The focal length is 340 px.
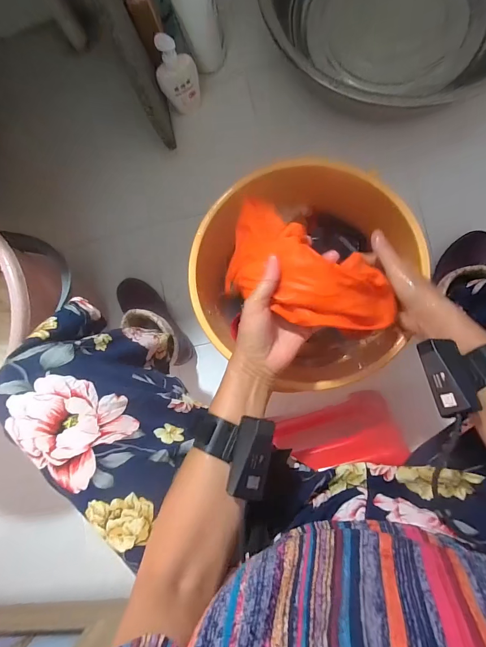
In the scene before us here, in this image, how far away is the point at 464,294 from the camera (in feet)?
1.691

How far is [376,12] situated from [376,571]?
1065 mm

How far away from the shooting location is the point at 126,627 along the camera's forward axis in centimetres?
25.5

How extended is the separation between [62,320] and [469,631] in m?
0.462

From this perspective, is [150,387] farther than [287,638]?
Yes

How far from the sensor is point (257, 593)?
23.6 centimetres

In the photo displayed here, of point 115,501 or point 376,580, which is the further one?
point 115,501

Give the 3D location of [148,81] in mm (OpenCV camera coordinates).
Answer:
(-192, -493, 692)

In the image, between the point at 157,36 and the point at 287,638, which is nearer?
the point at 287,638

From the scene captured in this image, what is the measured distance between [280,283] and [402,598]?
0.269 metres

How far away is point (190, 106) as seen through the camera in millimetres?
799

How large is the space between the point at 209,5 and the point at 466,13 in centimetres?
54.4

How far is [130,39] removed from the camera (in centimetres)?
63.8

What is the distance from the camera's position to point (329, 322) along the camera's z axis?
0.360 m

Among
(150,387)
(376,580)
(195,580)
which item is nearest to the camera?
(376,580)

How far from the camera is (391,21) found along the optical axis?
2.563ft

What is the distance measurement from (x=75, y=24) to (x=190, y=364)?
0.893 m

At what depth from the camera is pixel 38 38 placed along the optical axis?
2.613ft

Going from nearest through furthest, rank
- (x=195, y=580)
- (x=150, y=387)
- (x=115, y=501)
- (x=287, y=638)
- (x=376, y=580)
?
(x=287, y=638), (x=376, y=580), (x=195, y=580), (x=115, y=501), (x=150, y=387)

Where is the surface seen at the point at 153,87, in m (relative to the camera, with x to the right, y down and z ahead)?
(-0.187, -0.496, 0.715)

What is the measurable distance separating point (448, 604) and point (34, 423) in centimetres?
35.1

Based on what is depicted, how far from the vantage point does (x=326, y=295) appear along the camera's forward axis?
34.6 cm

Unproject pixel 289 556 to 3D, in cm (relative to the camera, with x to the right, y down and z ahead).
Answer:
(3.7, 18.4, 26.9)
